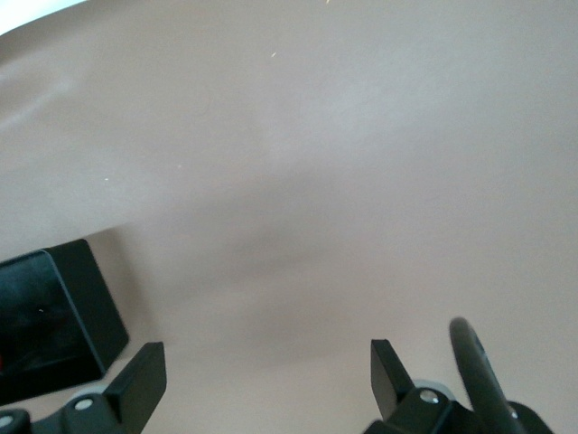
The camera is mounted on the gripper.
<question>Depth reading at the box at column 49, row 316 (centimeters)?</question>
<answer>67.5</answer>
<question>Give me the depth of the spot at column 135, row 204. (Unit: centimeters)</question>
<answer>63.0</answer>
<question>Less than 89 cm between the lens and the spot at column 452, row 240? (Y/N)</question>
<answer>Y.</answer>
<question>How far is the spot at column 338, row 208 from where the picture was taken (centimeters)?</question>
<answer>59.7</answer>
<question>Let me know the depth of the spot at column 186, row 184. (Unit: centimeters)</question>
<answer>61.3</answer>
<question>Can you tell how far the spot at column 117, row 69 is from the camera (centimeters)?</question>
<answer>58.0</answer>
